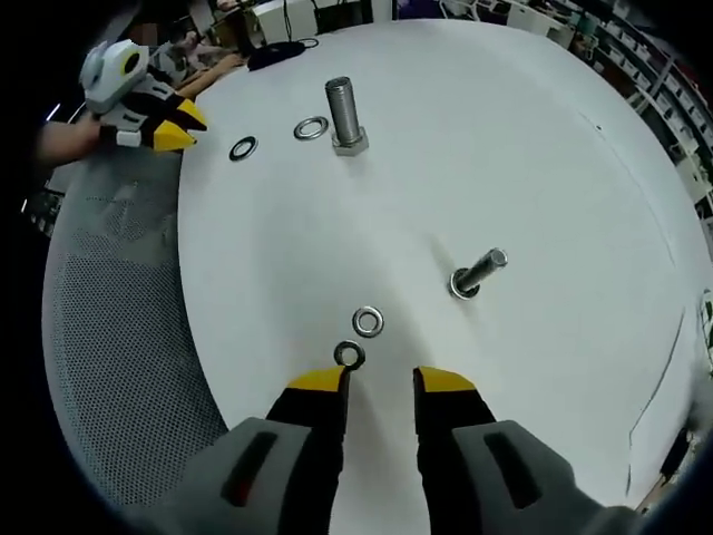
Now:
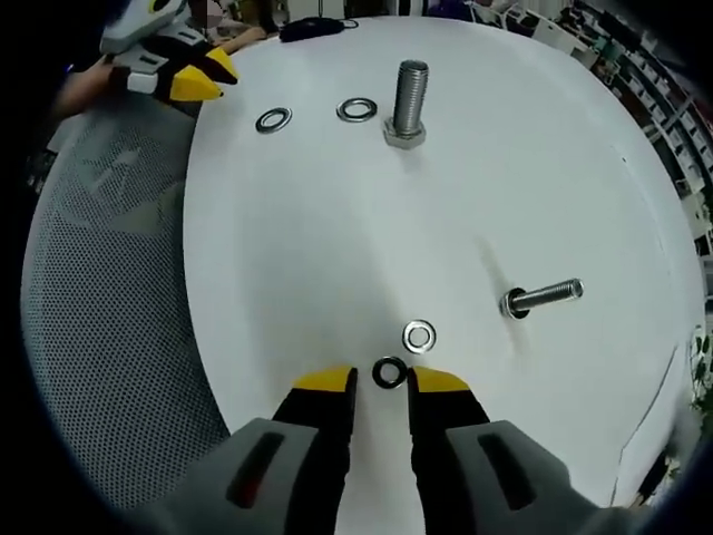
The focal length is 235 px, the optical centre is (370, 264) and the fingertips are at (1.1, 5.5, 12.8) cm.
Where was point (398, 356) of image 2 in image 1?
[353, 341]
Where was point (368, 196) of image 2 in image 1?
[319, 204]
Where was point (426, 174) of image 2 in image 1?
[371, 176]
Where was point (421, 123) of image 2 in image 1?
[362, 130]
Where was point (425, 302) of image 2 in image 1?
[371, 291]
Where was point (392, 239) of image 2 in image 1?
[340, 238]
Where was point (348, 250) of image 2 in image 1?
[304, 253]
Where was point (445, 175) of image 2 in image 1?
[388, 174]
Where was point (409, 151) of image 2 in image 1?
[355, 157]
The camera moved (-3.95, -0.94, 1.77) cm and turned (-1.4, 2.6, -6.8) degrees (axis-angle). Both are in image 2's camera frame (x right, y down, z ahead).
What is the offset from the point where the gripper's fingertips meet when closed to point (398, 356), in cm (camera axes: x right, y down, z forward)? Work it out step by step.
In image 1: (353, 341)
Lens distortion: small
Without the rotation = (353, 341) rotated by (1.4, -2.6, 6.8) degrees = (334, 332)
Shift in x = 334 - 398 = -64 px
Pixels from centre = 334 - 370 = -36 px
Depth = (focal length · move right - pixels from centre · move ahead) / shift = (235 · (-3.95) - (-36) · 1.77) / (-64) = (-928.25 - (-63.72)) / (-64) = -864.53 / (-64) = 13.5 cm
Right of the camera ≈ 1.7 cm
Down from the camera ≈ 5.6 cm
From the fingertips = (right, down, depth) - fingertips = (1.7, 5.6, 13.5) - (1.1, 5.5, 12.8) = (0.6, 0.1, 0.7) cm
Would the fingertips close on that exact spot? maybe
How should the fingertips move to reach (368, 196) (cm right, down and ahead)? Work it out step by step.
In image 1: (319, 204)
Lens distortion: small
Without the rotation = (319, 204) rotated by (1.4, -2.6, 6.8) degrees = (315, 191)
Shift in x = 315 - 368 = -53 px
Pixels from centre = 315 - 370 = -55 px
Depth = (focal length · move right - pixels from centre · move ahead) / shift = (235 · (-3.95) - (-55) · 1.77) / (-53) = (-928.25 - (-97.35)) / (-53) = -830.9 / (-53) = 15.7 cm
Right of the camera ≈ -0.2 cm
Down from the camera ≈ -4.7 cm
From the fingertips = (right, down, depth) - fingertips = (-0.2, -4.7, 15.7) - (1.1, 5.5, 12.8) = (-1.3, -10.2, 2.9) cm
Would the fingertips close on that exact spot? no
